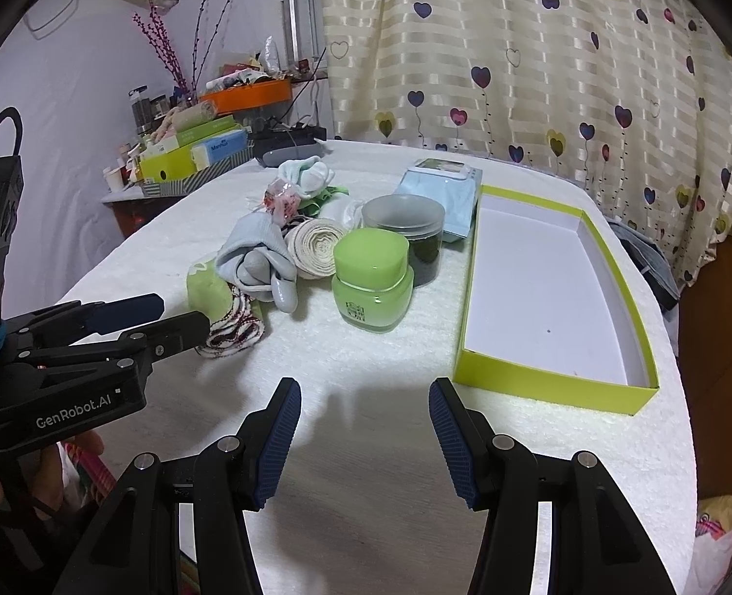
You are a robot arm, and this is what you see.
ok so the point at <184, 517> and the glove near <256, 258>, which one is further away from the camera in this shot the glove near <256, 258>
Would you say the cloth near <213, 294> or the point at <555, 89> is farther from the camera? the point at <555, 89>
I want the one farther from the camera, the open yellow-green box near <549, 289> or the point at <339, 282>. the open yellow-green box near <549, 289>
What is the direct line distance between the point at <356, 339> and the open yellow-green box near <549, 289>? roughly 18.1 cm
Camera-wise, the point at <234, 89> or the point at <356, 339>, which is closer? the point at <356, 339>
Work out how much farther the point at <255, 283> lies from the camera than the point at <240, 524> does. roughly 15.0 cm
